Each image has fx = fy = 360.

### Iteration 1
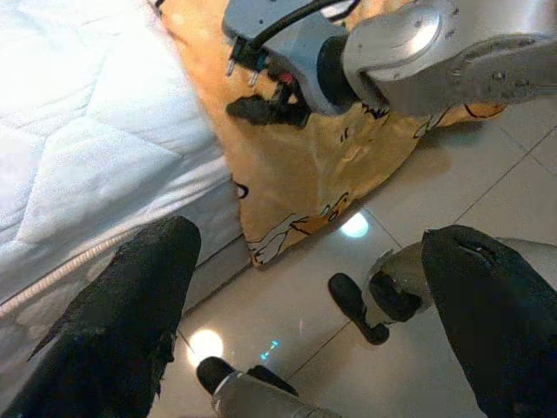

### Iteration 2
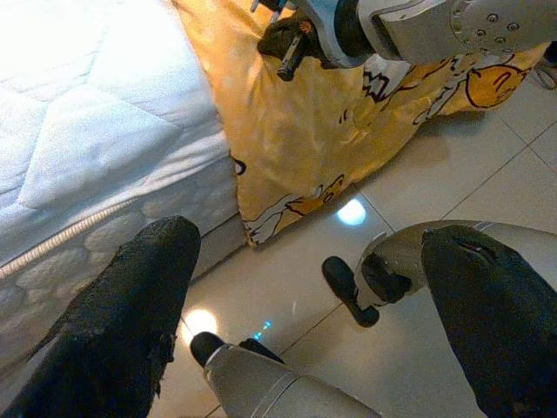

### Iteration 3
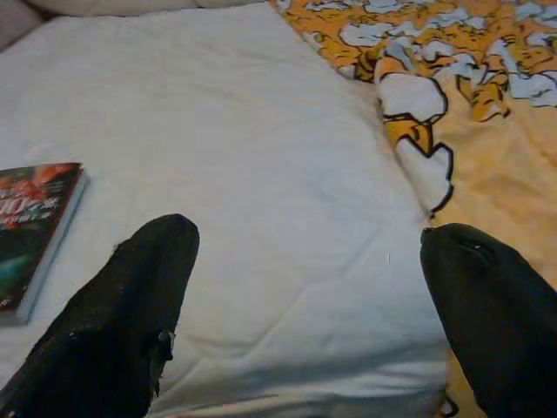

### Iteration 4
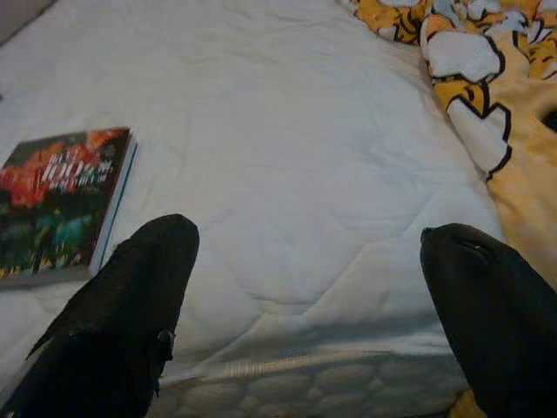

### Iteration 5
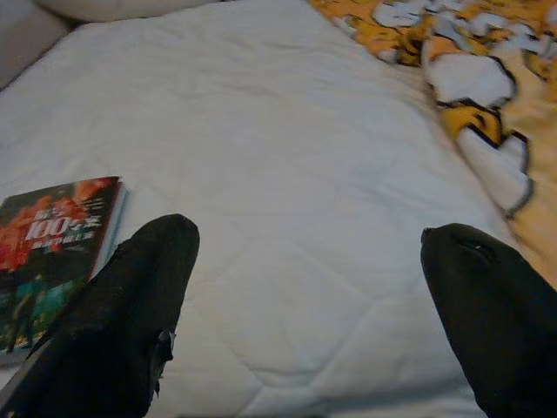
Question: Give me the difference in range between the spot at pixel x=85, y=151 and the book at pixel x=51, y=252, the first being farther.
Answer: 0.151 metres

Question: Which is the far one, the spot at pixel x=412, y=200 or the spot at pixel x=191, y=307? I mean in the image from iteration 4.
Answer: The spot at pixel x=412, y=200

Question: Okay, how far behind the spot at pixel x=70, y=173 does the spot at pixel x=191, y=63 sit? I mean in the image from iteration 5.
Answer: 0.238 metres

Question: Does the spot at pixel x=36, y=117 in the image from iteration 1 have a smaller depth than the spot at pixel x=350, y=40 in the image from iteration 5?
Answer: Yep

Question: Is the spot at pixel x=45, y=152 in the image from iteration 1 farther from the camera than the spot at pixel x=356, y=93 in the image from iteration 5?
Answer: Nope

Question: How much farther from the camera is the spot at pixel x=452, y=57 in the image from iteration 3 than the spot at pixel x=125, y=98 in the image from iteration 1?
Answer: 0.296 metres

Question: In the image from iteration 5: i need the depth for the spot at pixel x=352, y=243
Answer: 0.330 metres

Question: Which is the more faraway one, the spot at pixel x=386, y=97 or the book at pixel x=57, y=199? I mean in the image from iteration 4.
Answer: The spot at pixel x=386, y=97

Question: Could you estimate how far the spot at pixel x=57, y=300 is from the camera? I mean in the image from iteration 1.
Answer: 0.348 metres

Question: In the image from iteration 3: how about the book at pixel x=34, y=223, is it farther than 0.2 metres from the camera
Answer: Yep

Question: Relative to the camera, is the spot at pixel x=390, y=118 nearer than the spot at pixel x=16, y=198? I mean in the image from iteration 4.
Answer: Nope

